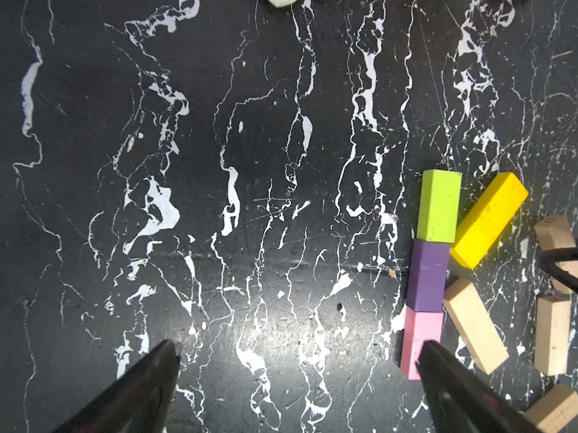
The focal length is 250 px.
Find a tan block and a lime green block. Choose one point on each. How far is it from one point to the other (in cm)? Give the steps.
Tan block: pixel (463, 303), depth ≈ 23.4 cm
Lime green block: pixel (441, 182), depth ≈ 22.0 cm
Gap across the image ≈ 11.0 cm
Depth gap = 23.4 - 22.0 = 1.4 cm
Straight-line distance = √(gap across the image² + depth gap²) = √(11.0² + 1.4²) = 11.1 cm
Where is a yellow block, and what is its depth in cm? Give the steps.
Position in the image: (492, 212)
Edge pixels: (456, 260), (517, 177)
Size in the image = √((517 - 456)² + (260 - 177)²) = 103 px
Actual size ≈ 9.4 cm
Depth = focal length · actual size / size in the image = 250 · 9.4 / 103 = 22.8 cm
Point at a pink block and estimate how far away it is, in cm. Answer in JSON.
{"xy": [424, 323], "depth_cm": 22.7}
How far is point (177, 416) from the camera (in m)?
0.205
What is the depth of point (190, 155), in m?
0.194
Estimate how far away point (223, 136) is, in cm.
19.8
